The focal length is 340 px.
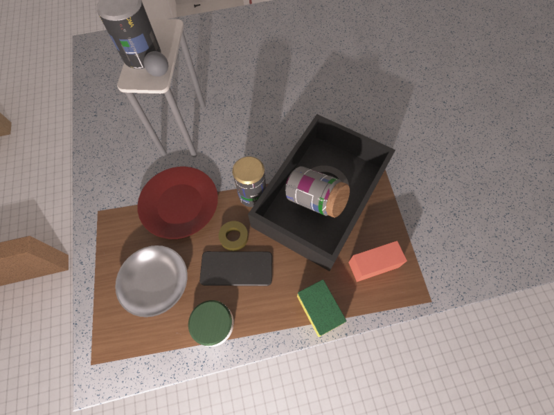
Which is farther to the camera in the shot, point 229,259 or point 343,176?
point 343,176

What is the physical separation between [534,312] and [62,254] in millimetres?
2188

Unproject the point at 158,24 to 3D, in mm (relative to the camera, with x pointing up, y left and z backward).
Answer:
(375, 242, -703)

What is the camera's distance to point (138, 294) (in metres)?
0.715

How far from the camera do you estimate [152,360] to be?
66.8cm

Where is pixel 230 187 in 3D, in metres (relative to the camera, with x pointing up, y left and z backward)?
(0.047, 0.110, -0.821)

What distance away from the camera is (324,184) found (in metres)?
0.680

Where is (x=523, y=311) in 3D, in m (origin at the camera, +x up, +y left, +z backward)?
(-0.469, -1.107, -1.544)

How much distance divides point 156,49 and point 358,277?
1.937 feet

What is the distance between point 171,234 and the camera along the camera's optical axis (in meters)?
0.757

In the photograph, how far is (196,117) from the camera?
90.9cm

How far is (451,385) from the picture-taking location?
1.427 metres

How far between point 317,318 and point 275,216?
24.5 centimetres

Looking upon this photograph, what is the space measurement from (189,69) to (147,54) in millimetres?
195

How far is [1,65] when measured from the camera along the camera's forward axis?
2.211 metres

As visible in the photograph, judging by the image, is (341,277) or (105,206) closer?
(341,277)

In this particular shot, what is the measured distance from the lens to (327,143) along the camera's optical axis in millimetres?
865

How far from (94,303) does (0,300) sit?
1288 mm

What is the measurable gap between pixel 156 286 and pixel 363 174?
1.748 feet

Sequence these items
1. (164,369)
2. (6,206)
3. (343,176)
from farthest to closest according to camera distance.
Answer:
(6,206) → (343,176) → (164,369)

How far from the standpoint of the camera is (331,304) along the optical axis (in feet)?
2.197

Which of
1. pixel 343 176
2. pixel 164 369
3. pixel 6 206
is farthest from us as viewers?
pixel 6 206
